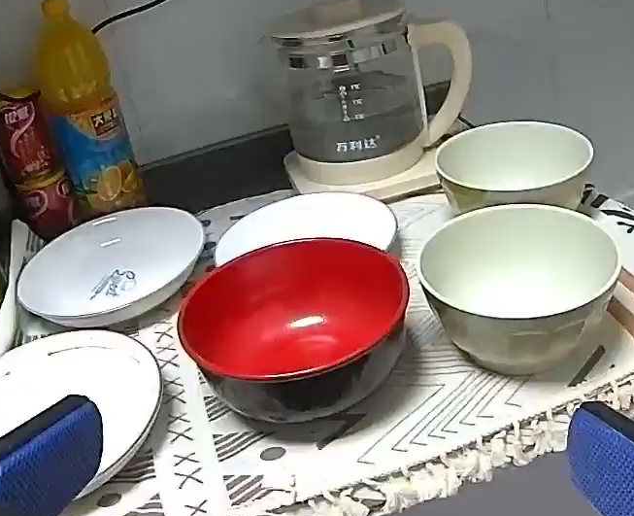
Along the viewing direction, how far away is the surface at [579, 14]? Answer in inches. Just the number.
38.0
Depth to the surface at [86, 508], please. Answer in inches. Just the number.
18.3
In this picture, how far from the camera is the surface at [568, 373]? Answer in inches. Just the number.
20.0
In the actual world, the surface at [441, 387] is how far from the surface at [432, 102]? Answer in inches. Just the number.
20.2
